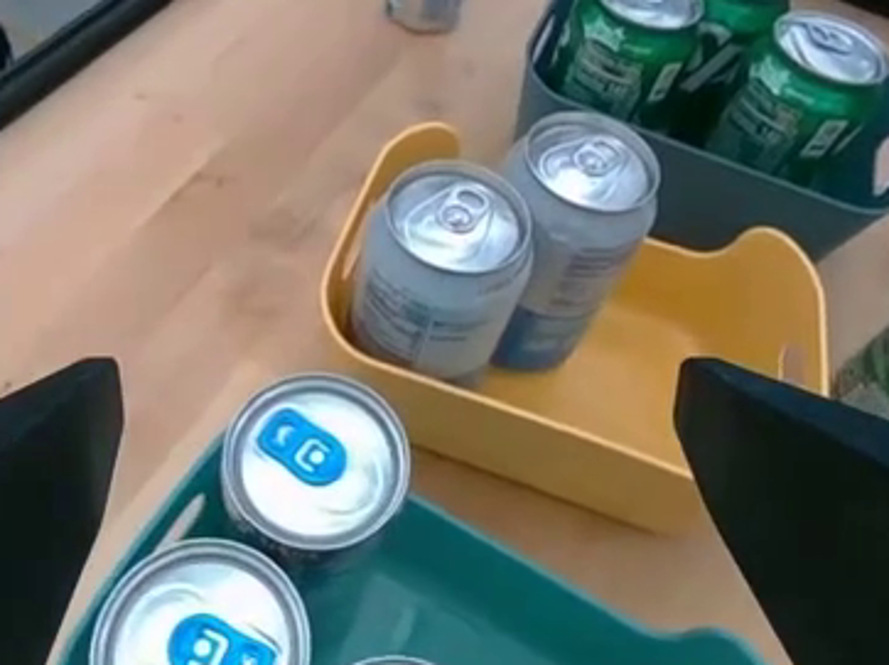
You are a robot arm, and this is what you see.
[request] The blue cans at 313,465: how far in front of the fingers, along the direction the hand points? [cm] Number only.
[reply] 8.7
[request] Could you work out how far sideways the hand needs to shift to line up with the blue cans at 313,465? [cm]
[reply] left by 1.6
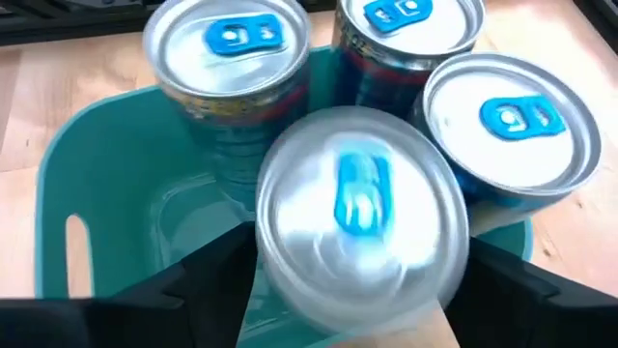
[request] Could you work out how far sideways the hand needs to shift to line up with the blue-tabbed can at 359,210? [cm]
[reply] right by 0.1
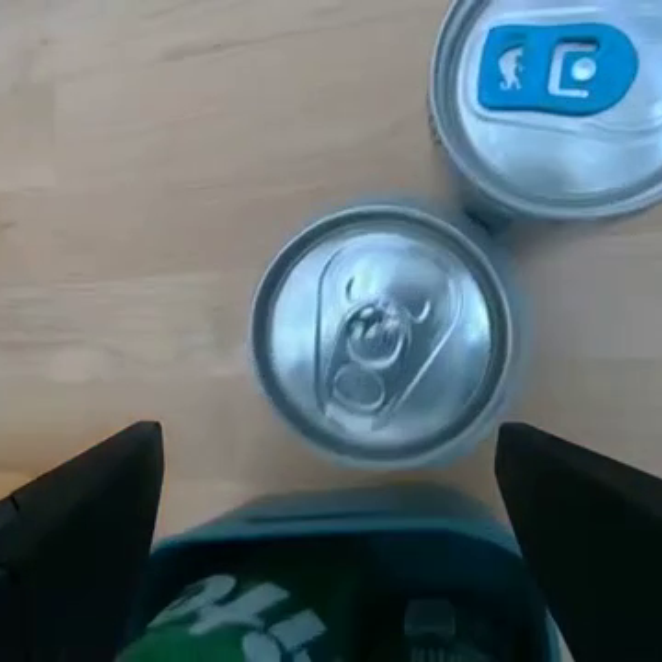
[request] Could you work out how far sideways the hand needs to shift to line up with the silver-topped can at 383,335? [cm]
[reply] right by 1.1
